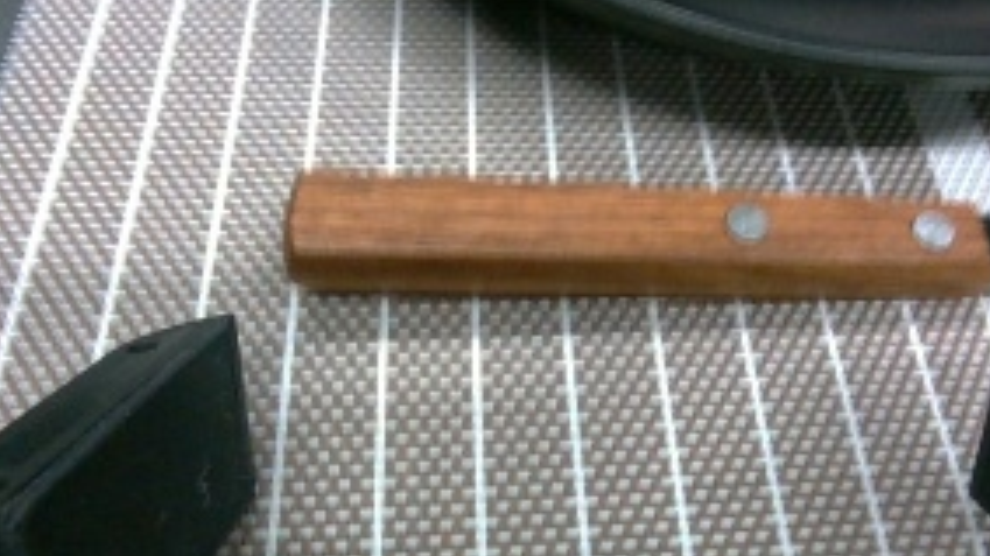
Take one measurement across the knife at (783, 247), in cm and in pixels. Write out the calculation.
Real size ≈ 1.4 cm
Edges: (782, 297), (785, 196)
Size in the image = √((785 − 782)² + (297 − 196)²) = 101 px
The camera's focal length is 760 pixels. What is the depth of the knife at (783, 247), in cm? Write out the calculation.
Depth = focal length × real size ÷ size in the image = 760 × 1.4 ÷ 101 = 10.5 cm
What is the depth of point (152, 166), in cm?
11.7
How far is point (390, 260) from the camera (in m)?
0.100
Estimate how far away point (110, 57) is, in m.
0.126
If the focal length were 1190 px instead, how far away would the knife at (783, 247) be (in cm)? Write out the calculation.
Depth = focal length × real size ÷ size in the image = 1190 × 1.4 ÷ 101 = 16.5 cm
